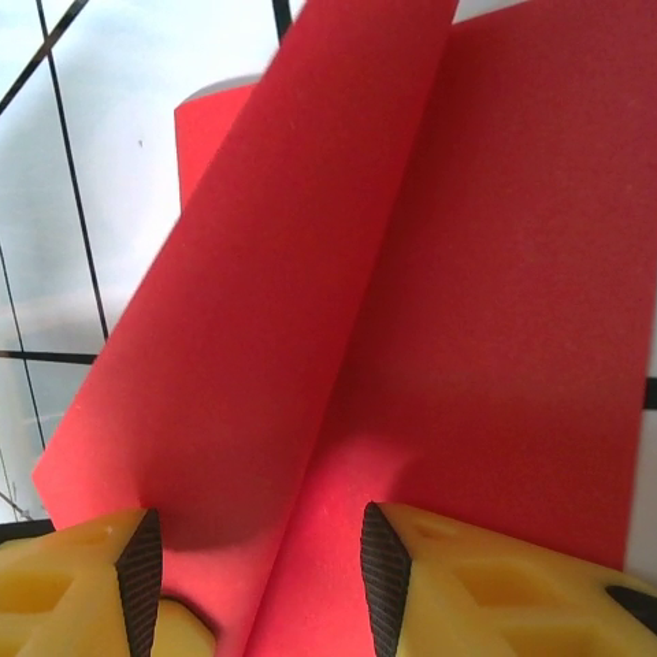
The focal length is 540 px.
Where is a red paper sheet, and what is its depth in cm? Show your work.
Pixel: (193, 418)
Endpoints: (154, 265), (349, 332)
Apparent size = √((349 − 154)² + (332 − 265)²) = 206 px
True size ≈ 3.1 cm
Depth = focal length × true size / apparent size = 540 × 3.1 / 206 = 8.1 cm
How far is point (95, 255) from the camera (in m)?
0.170
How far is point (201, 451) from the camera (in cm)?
8.7
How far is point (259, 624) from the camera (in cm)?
11.4
